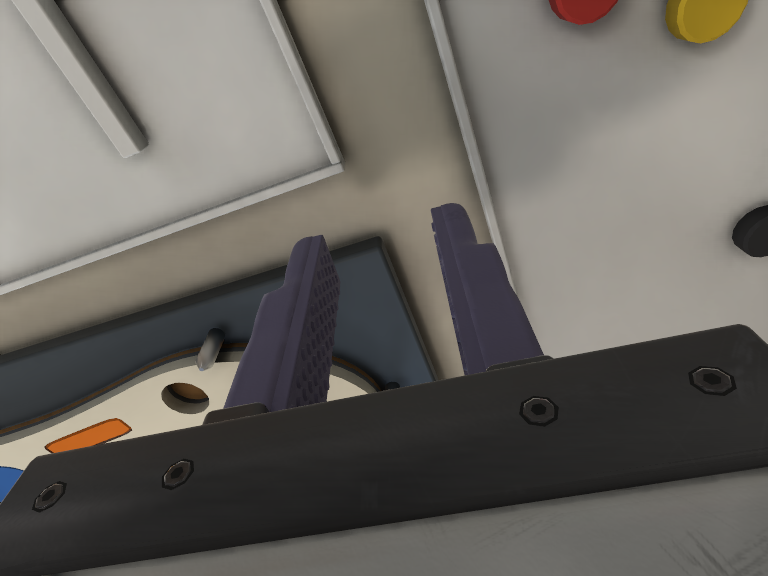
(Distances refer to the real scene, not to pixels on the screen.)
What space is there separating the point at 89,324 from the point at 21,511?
19.8 centimetres

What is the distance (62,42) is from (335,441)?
0.167 m

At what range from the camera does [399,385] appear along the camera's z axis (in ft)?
0.803

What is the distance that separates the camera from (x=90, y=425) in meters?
0.240

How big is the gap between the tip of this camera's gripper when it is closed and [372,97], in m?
0.063

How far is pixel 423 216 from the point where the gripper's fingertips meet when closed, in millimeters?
57

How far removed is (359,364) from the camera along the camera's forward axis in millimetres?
236

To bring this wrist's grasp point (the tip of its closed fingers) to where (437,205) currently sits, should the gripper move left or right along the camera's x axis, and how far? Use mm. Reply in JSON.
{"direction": "right", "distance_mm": 24}

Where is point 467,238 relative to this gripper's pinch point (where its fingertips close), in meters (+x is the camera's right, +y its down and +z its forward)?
(0.023, 0.000, -0.029)

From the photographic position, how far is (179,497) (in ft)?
0.201

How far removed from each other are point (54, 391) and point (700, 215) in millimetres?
330

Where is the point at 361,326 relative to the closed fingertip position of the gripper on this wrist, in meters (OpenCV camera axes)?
(-0.011, 0.032, 0.070)

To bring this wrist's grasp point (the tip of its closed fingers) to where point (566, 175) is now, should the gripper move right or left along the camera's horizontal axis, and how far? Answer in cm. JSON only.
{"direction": "right", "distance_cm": 7.6}

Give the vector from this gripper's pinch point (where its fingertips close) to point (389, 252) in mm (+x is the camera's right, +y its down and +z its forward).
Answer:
(3, -3, 62)

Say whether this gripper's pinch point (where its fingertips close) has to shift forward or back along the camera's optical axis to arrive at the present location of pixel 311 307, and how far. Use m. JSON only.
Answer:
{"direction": "back", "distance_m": 0.034}

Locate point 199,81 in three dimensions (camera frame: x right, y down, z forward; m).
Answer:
(-0.067, -0.075, 0.166)

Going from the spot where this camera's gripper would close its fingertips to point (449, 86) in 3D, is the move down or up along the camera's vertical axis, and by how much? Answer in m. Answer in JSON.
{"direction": "up", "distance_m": 0.059}

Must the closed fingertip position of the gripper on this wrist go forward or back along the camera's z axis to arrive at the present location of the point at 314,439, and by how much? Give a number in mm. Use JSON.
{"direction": "back", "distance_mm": 89}

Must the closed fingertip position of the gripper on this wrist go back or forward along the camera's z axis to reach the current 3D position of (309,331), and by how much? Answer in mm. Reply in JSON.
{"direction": "back", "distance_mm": 41}

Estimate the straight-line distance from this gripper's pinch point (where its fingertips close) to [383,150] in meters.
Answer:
0.054
